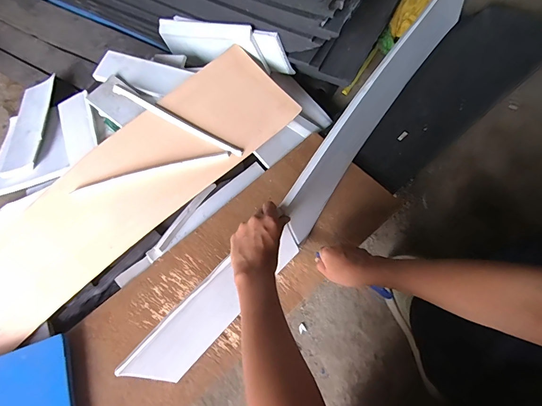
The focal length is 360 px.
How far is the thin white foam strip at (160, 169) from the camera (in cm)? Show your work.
Edges: (71, 192), (230, 154)
Physical size ≈ 28.7 cm
Size in pixels = √((230 - 71)² + (192 - 154)²) = 163 px
Depth = focal length · physical size / size in pixels = 360 · 28.7 / 163 = 63.4 cm
